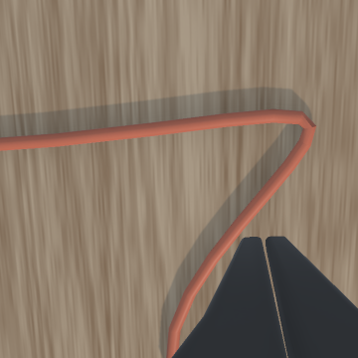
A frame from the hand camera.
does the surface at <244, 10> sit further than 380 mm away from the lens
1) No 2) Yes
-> 1
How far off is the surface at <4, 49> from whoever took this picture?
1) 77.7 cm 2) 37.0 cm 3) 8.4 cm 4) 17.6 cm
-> 4
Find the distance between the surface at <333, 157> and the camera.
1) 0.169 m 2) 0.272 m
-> 1
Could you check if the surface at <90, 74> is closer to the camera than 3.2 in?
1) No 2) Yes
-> 1
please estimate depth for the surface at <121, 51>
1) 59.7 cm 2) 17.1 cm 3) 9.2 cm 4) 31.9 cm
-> 2
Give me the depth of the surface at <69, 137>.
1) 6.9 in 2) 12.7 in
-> 1
